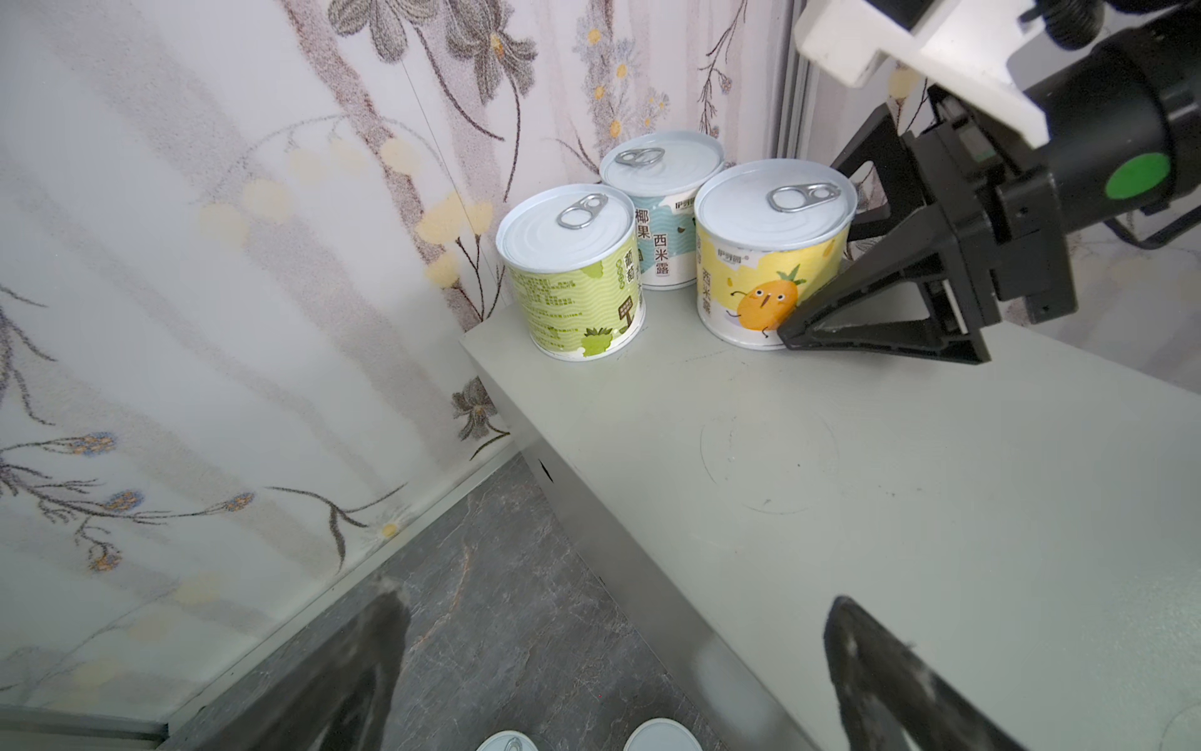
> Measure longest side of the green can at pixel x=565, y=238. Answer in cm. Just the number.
9.5
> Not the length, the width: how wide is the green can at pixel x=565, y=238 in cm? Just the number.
6.6
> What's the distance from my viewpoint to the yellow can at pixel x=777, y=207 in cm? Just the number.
20.3
